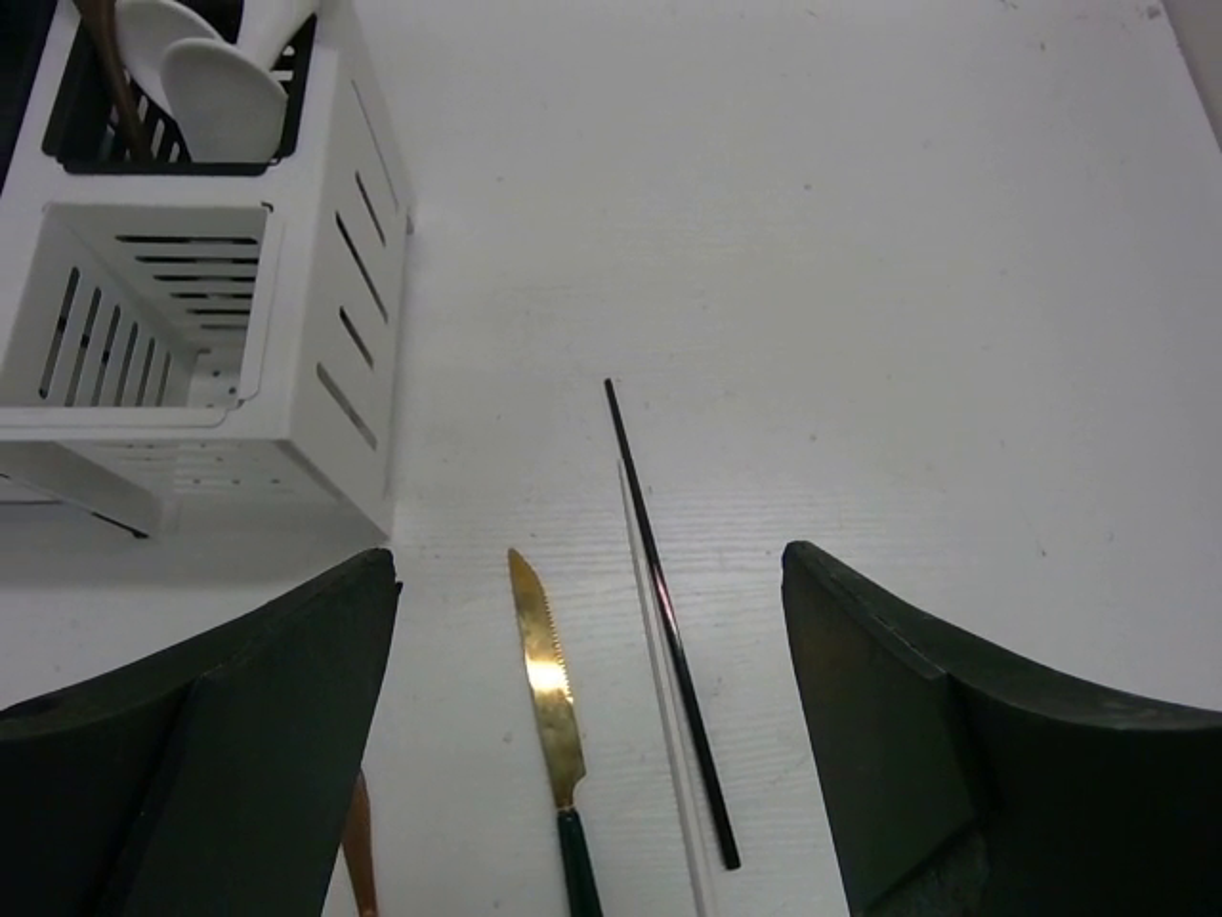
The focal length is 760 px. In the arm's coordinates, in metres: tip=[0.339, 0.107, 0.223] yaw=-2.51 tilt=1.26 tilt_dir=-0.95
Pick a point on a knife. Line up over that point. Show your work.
Knife: at (541, 644)
Spot straight below the gripper: (586, 676)
Gap right in the image ≈ -0.021 m
Gap up in the image ≈ 0.014 m
Image right, in the arm's axes = (cos(yaw), sin(yaw)) = (cos(-2.51), sin(-2.51)) = (-0.807, -0.590)
Image up, in the arm's axes = (-sin(yaw), cos(yaw)) = (0.590, -0.807)
Move = gap right × image right + gap up × image up = -0.021 × (-0.807, -0.590) + 0.014 × (0.590, -0.807) = (0.025, 0.001) m
Goal = tip + move = (0.339, 0.107) + (0.025, 0.001) = (0.364, 0.108) m
Distance to move = √(0.025² + 0.001²) = 0.025 m
Lined up before moving (within 0.02 m)? 0.025 ≥ 0.02, so no
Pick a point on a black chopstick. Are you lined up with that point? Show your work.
Black chopstick: at (718, 810)
Spot straight below the gripper: (586, 676)
Gap right in the image ≈ 0.056 m
Gap up in the image ≈ -0.055 m
Image right, in the arm's axes = (cos(yaw), sin(yaw)) = (cos(-2.51), sin(-2.51)) = (-0.807, -0.590)
Image up, in the arm's axes = (-sin(yaw), cos(yaw)) = (0.590, -0.807)
Move = gap right × image right + gap up × image up = 0.056 × (-0.807, -0.590) + (-0.055) × (0.590, -0.807) = (-0.078, 0.011) m
Goal = tip + move = (0.339, 0.107) + (-0.078, 0.011) = (0.261, 0.118) m
Distance to move = √((-0.078)² + 0.011²) = 0.079 m
Lined up (within 0.02 m)? 0.079 ≥ 0.02, so no
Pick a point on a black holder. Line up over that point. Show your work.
Black holder: at (83, 138)
Spot straight below the gripper: (586, 676)
Gap right in the image ≈ -0.182 m
Gap up in the image ≈ 0.171 m
Image right, in the arm's axes = (cos(yaw), sin(yaw)) = (cos(-2.51), sin(-2.51)) = (-0.807, -0.590)
Image up, in the arm's axes = (-sin(yaw), cos(yaw)) = (0.590, -0.807)
Move = gap right × image right + gap up × image up = -0.182 × (-0.807, -0.590) + 0.171 × (0.590, -0.807) = (0.248, -0.031) m
Goal = tip + move = (0.339, 0.107) + (0.248, -0.031) = (0.587, 0.076) m
Distance to move = √(0.248² + (-0.031)²) = 0.250 m
Lined up before moving (within 0.02 m)? 0.250 ≥ 0.02, so no
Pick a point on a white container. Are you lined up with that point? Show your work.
White container: at (201, 323)
Spot straight below the gripper: (586, 676)
Gap right in the image ≈ -0.169 m
Gap up in the image ≈ 0.142 m
Image right, in the arm's axes = (cos(yaw), sin(yaw)) = (cos(-2.51), sin(-2.51)) = (-0.807, -0.590)
Image up, in the arm's axes = (-sin(yaw), cos(yaw)) = (0.590, -0.807)
Move = gap right × image right + gap up × image up = -0.169 × (-0.807, -0.590) + 0.142 × (0.590, -0.807) = (0.220, -0.015) m
Goal = tip + move = (0.339, 0.107) + (0.220, -0.015) = (0.559, 0.092) m
Distance to move = √(0.220² + (-0.015)²) = 0.221 m
Lined up (within 0.02 m)? 0.221 ≥ 0.02, so no
